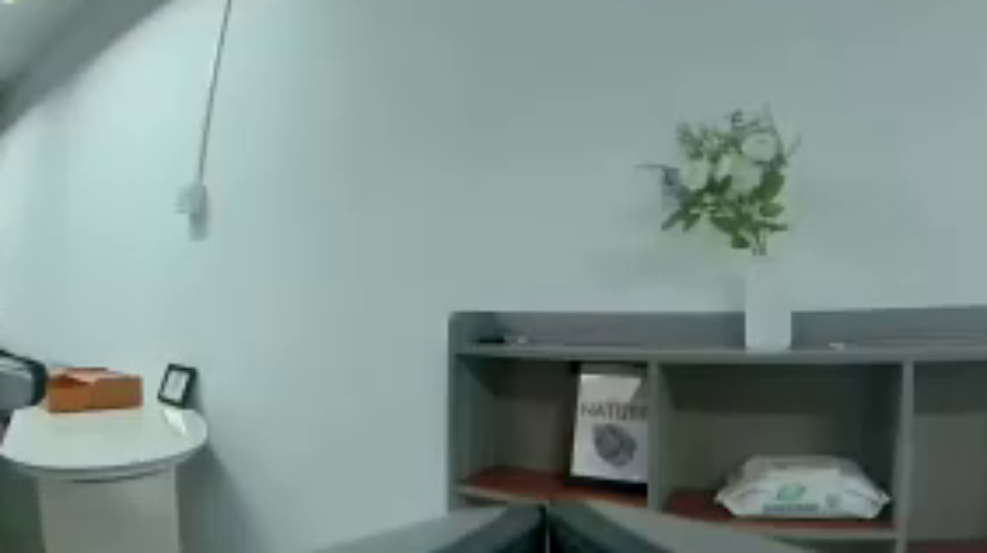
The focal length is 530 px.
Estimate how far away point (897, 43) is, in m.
0.709
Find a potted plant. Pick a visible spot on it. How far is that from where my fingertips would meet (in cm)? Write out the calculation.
Where the fingertips would meet: at (509, 484), depth ≈ 10.7 cm
Potted plant: at (726, 180), depth ≈ 62.5 cm
Ahead = object depth - fingertip depth = 62.5 - 10.7 = 51.8 cm
Right of the fingertips ≈ 23.2 cm
Down from the fingertips ≈ -12.1 cm
Total distance = √(ahead² + right² + down²) = √(51.8² + 23.2² + (-12.1)²) = 58.0 cm
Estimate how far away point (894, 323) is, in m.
0.657
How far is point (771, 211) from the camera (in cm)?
68.2
